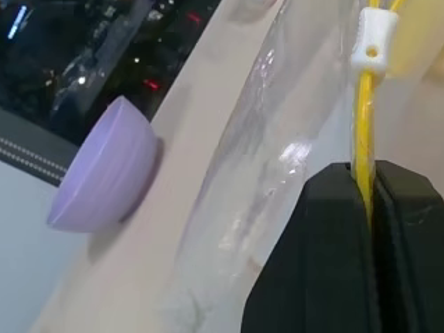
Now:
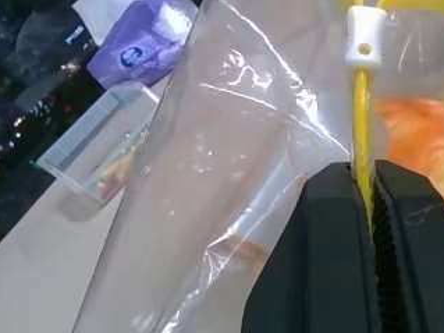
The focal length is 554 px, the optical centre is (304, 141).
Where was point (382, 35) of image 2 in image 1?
moved
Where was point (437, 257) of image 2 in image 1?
on the gripper
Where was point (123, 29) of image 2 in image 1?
out of view
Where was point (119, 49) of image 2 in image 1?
out of view
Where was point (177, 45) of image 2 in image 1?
out of view
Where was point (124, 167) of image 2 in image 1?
out of view
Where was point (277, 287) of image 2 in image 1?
on the gripper
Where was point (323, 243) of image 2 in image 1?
on the gripper
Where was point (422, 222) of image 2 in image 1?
on the gripper
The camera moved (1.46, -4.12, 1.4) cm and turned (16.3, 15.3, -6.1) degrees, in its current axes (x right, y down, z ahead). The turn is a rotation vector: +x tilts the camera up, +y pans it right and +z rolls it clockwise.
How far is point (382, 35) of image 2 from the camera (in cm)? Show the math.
Match in image 1: it moved, so can't triangulate
Depth by eye ≈ 9.8 cm
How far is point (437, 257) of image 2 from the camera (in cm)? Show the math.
Match in image 1: it moves with the camera, so can't triangulate
Depth by eye ≈ 6.9 cm
